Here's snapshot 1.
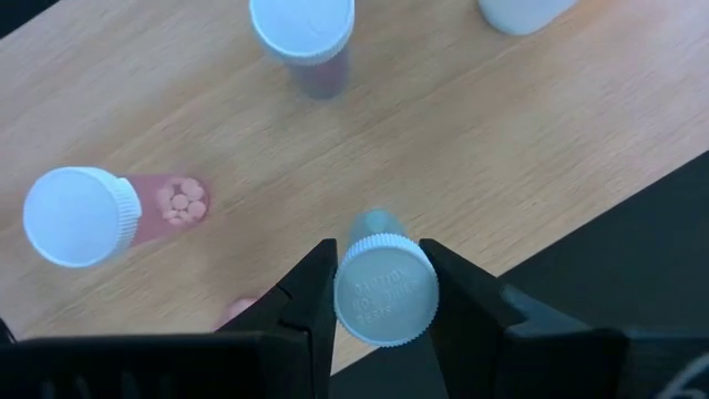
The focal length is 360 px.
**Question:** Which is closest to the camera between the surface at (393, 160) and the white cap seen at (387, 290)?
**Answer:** the white cap seen at (387, 290)

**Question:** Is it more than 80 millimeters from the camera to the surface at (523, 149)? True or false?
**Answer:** true

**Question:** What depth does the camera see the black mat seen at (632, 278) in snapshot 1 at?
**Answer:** 166 millimeters

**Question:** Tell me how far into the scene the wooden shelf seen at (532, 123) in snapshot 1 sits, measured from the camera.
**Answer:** 151 millimeters

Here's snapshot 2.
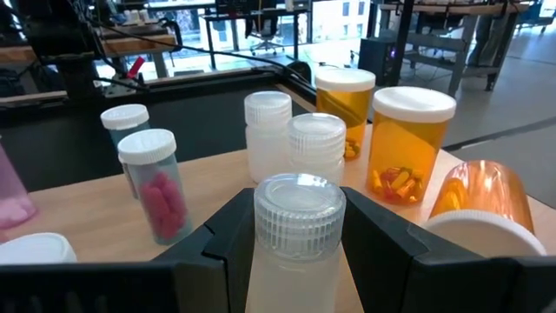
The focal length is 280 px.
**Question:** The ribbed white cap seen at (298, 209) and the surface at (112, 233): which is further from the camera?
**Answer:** the surface at (112, 233)

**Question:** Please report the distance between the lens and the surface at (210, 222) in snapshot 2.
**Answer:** 76 millimeters

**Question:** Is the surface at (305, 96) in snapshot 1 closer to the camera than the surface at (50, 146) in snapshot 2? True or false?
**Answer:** true

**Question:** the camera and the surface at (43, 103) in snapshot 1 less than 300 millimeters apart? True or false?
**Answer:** true

